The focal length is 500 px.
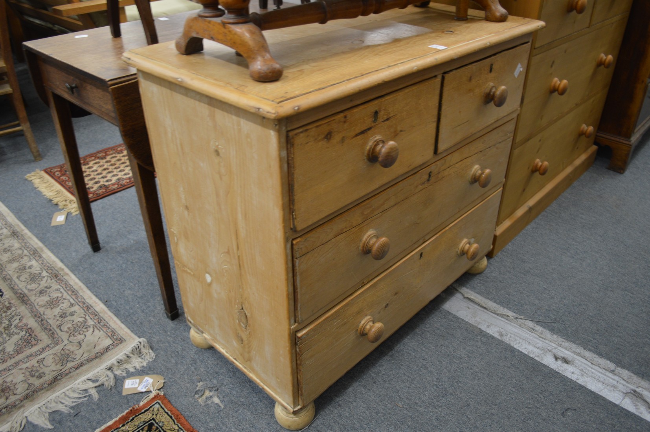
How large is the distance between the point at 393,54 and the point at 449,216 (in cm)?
52

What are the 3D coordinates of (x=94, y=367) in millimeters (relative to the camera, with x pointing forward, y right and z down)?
(1371, -635, 419)

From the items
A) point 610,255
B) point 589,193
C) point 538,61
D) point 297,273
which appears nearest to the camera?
point 297,273

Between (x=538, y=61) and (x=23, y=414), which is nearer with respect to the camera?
(x=23, y=414)

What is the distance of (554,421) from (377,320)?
497 mm

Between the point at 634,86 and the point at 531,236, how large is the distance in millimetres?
887

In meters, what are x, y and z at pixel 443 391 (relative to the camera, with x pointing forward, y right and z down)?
(1.30, 0.31, 0.46)

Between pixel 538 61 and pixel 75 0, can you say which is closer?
pixel 538 61

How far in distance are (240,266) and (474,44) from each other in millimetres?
707

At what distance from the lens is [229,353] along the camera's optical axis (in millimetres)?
1284

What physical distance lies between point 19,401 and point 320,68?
1135 mm

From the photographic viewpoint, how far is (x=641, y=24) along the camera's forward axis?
2.04m

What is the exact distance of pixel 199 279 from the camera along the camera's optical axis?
124 centimetres

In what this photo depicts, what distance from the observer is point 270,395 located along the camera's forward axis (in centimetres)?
119

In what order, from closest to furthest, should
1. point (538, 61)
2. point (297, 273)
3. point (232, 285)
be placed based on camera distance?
point (297, 273)
point (232, 285)
point (538, 61)

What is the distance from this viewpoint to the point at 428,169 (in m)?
1.19

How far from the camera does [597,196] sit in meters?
2.16

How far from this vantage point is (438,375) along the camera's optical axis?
53.0 inches

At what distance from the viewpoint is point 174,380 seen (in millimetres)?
1337

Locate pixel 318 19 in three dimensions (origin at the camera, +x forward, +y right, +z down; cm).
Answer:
(106, -1, -42)

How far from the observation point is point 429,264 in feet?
4.57

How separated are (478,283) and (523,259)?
0.24 meters

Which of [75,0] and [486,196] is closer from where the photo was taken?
[486,196]
